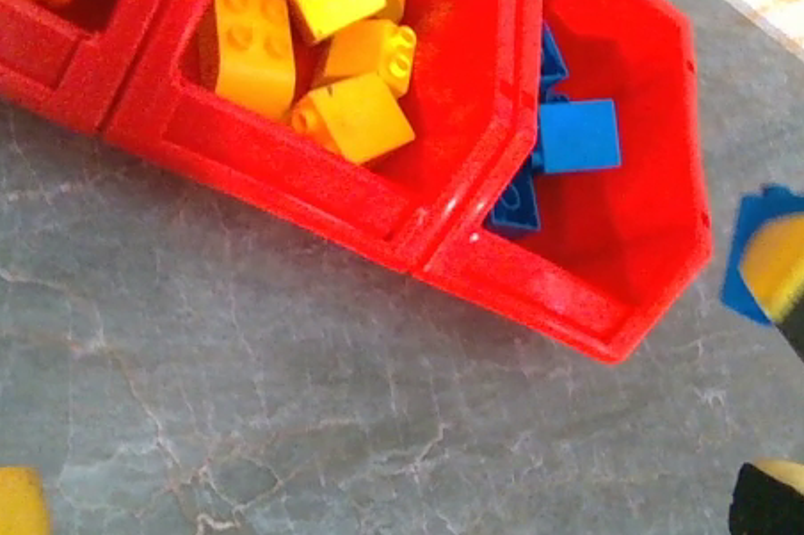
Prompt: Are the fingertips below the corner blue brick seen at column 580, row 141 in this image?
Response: Yes

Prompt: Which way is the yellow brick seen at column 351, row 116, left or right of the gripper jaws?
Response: Left

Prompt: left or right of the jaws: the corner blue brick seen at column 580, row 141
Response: Right

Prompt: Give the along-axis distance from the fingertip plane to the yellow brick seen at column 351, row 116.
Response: 190 mm

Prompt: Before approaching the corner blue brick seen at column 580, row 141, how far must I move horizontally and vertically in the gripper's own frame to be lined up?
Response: Right by 90 mm and down by 27 mm

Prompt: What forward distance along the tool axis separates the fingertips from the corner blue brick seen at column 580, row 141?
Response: 245 mm

